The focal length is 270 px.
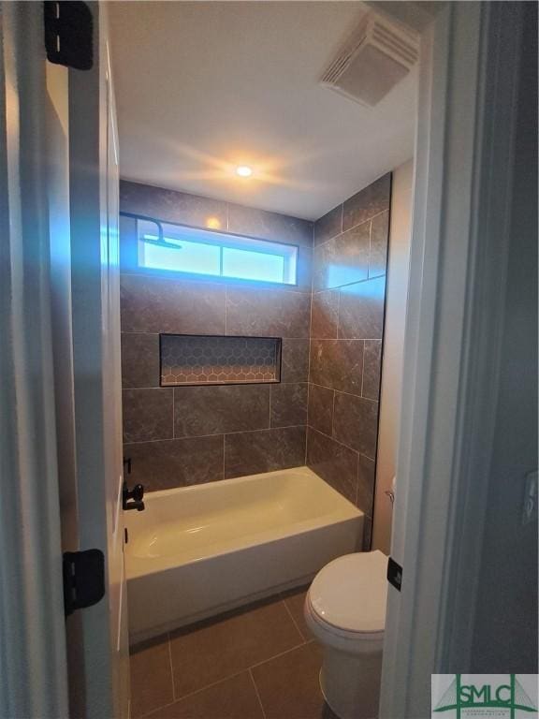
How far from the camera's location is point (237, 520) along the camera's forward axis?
208 cm

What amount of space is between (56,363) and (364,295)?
1.74 metres

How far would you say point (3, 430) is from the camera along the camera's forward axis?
0.35m

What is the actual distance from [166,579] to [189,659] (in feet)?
1.14

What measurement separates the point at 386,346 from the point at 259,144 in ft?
4.29

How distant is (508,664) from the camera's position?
0.69 meters

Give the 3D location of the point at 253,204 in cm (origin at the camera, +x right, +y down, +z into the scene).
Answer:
(-12, -117, 205)

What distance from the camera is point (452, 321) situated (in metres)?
0.52

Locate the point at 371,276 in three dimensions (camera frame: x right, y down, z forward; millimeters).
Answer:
(656, -535, 1757)

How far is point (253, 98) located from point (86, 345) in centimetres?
130

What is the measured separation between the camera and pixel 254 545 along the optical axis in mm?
1482

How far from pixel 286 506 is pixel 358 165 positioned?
2.45 meters

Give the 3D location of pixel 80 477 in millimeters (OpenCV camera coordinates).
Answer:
(-298, 186, 428)

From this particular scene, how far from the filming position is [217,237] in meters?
2.08

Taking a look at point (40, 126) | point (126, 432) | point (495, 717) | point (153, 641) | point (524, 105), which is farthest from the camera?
point (126, 432)

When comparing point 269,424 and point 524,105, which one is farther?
point 269,424

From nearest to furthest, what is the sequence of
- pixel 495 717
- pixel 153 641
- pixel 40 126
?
pixel 40 126
pixel 495 717
pixel 153 641

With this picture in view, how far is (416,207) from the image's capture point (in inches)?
22.8

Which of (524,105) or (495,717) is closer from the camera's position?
(524,105)

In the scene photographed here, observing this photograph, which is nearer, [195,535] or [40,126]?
[40,126]

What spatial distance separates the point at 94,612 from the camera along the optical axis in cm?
44

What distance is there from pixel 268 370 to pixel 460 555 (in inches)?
72.2

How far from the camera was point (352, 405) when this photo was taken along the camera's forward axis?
1900 mm
